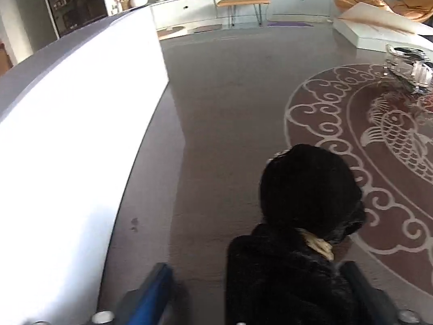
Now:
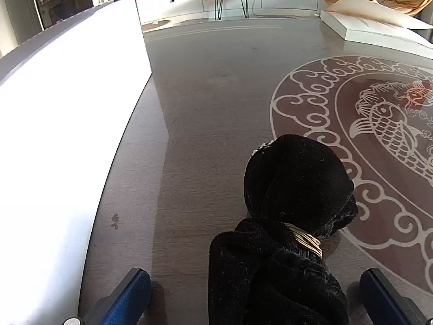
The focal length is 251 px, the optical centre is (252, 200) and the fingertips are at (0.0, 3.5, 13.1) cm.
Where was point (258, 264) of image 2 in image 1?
[270, 265]
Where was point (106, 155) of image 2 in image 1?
[126, 162]
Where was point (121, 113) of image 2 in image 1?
[140, 121]
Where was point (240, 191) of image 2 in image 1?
[255, 197]
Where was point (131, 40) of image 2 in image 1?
[150, 50]
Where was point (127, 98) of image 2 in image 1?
[144, 107]
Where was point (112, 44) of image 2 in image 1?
[132, 54]
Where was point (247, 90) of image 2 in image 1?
[262, 99]
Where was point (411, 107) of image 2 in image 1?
[422, 115]
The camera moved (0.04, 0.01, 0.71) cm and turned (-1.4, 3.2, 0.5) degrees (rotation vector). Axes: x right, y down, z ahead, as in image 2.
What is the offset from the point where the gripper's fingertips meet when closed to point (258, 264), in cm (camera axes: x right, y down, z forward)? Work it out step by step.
In image 1: (270, 265)
Lens distortion: small
With the camera's turn undone = (270, 265) rotated by (1.4, -3.2, -0.5) degrees = (256, 258)
Shift in y = 258 - 264 = -6 px, too small to triangulate
Estimated depth: about 7.9 cm
Right of the camera = (x - centre x) * depth / focal length = (258 - 252) * 7.9 / 251 = 0.2 cm
Down from the camera = (y - centre y) * depth / focal length = (264 - 200) * 7.9 / 251 = 2.0 cm
Offset = (right, down, depth) - fingertips = (0.2, 2.0, 7.9) - (0.0, 3.5, 13.1) = (0.2, -1.5, -5.2) cm
Between the fingers? no
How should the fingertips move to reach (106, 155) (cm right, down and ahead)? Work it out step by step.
In image 1: (126, 162)
Lens distortion: too large to triangulate
Estimated depth: about 15.3 cm
Right of the camera: about -10.2 cm
Down from the camera: about -3.1 cm
Offset = (right, down, depth) - fingertips = (-10.2, -3.1, 15.3) - (0.0, 3.5, 13.1) = (-10.2, -6.6, 2.2) cm
Between the fingers? no
